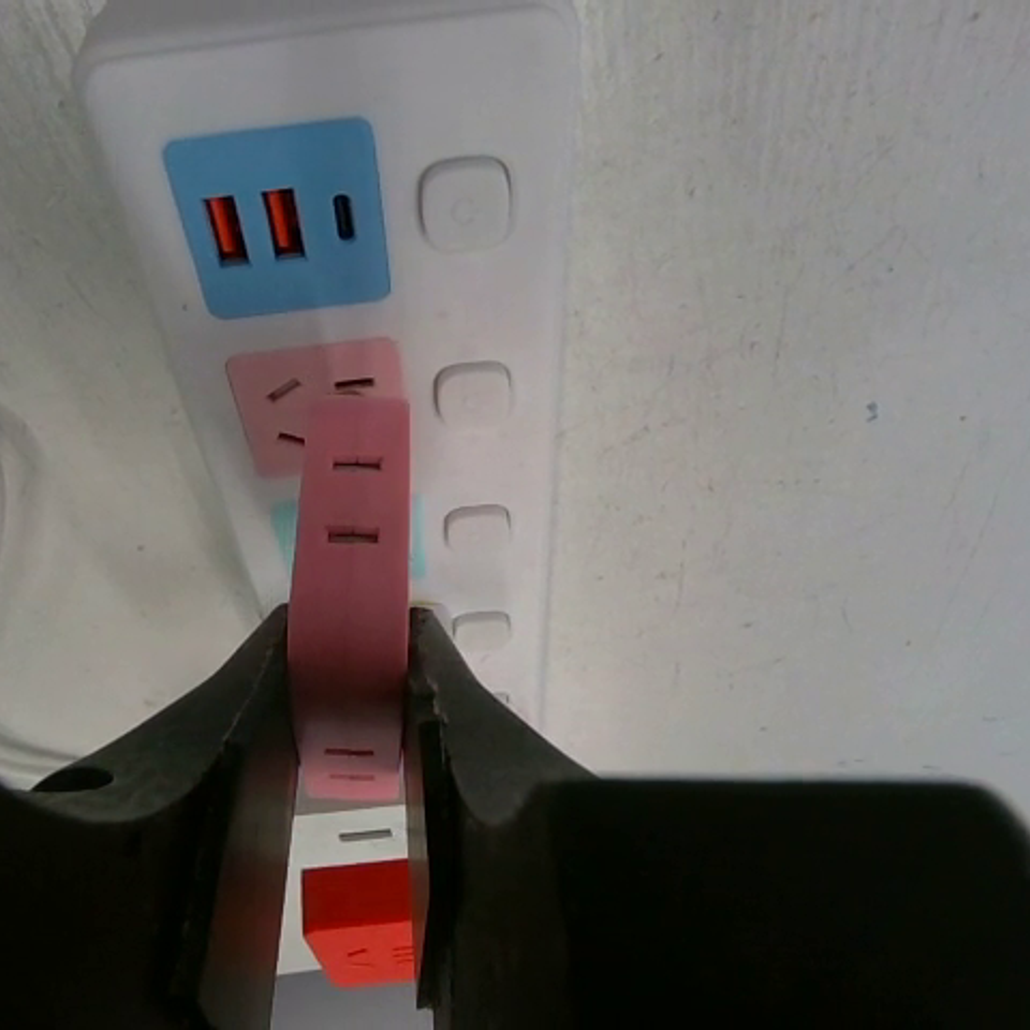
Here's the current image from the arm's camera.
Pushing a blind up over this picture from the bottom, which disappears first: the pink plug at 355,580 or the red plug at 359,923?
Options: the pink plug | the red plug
the red plug

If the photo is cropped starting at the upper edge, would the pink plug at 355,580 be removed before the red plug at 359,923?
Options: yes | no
yes

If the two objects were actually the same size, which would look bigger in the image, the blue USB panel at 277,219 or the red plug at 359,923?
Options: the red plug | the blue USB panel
the blue USB panel

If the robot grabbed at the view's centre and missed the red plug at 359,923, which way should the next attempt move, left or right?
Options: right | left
left

